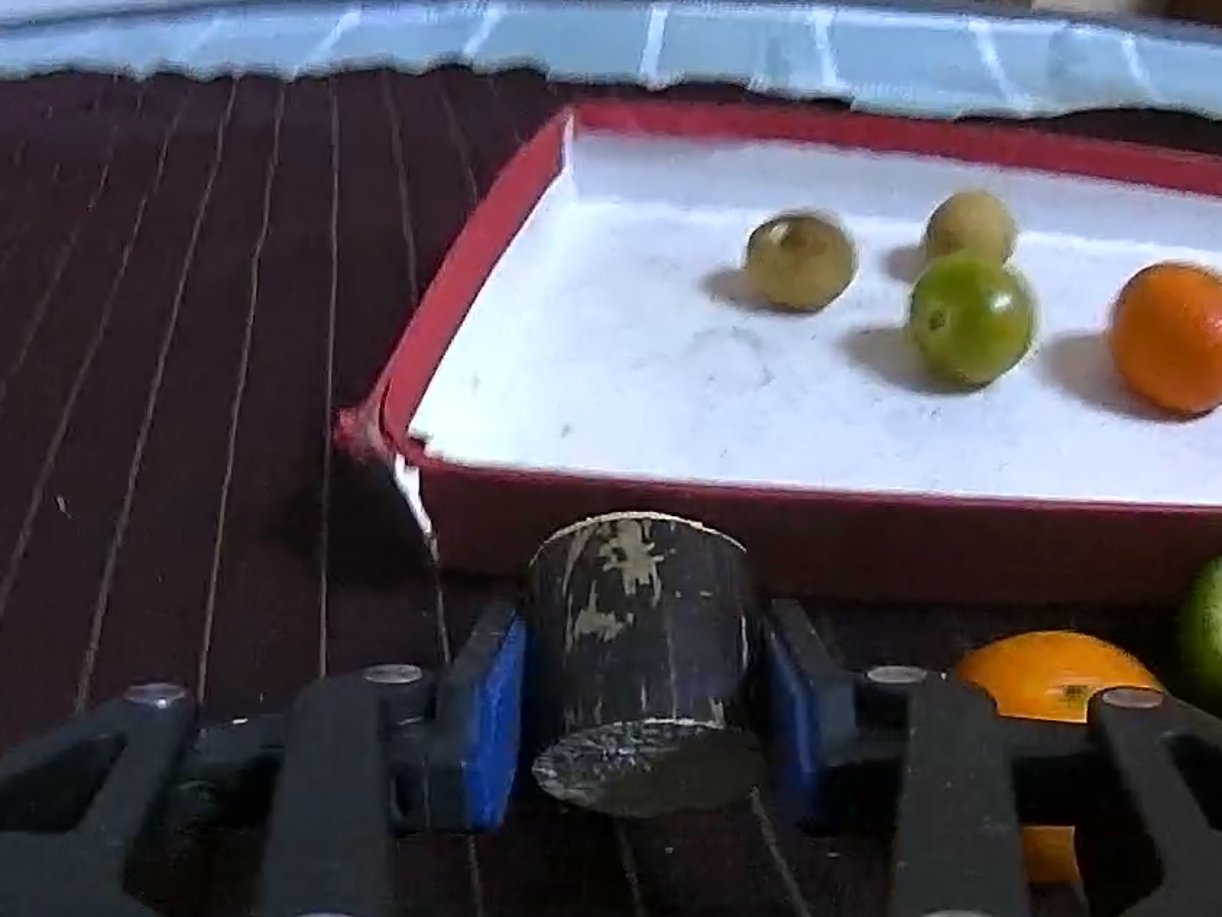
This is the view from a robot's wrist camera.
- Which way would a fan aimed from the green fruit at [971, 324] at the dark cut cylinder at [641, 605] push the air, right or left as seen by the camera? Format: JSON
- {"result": "left"}
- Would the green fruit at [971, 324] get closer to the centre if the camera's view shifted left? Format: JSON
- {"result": "no"}
